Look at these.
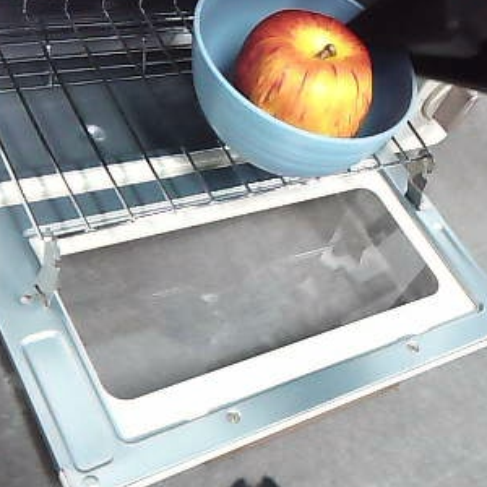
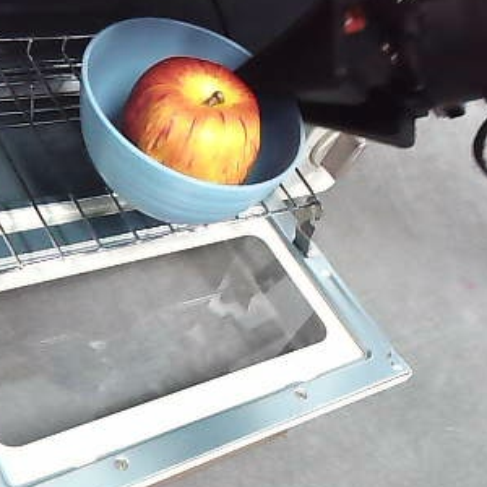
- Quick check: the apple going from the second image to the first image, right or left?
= right
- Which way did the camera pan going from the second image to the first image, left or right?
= left
